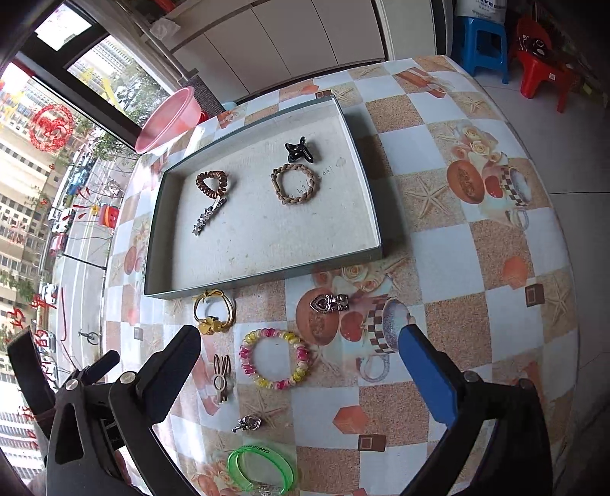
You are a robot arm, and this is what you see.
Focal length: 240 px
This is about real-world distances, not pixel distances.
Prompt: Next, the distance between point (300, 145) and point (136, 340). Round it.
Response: 36 cm

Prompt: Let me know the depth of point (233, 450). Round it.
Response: 20 cm

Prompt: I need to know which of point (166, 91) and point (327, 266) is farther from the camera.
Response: point (166, 91)

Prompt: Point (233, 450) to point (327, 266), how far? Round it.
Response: 23 cm

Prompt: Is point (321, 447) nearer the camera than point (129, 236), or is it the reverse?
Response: point (321, 447)

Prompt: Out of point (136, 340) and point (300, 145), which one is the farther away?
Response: point (136, 340)

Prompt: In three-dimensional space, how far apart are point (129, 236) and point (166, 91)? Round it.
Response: 130 cm

